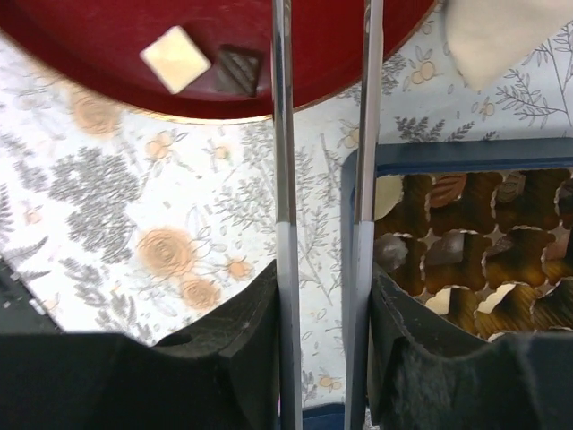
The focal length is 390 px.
### Range to point (111, 262)? Give it in centimeters. Answer in JSON.
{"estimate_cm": 30.0}

### For this image, determine the depth of the blue box at (499, 150). Give it in centimeters. Answer in JSON.
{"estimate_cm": 22.7}

### Estimate depth: point (556, 47). Give it in centimeters. Answer in JSON.
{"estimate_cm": 23.3}

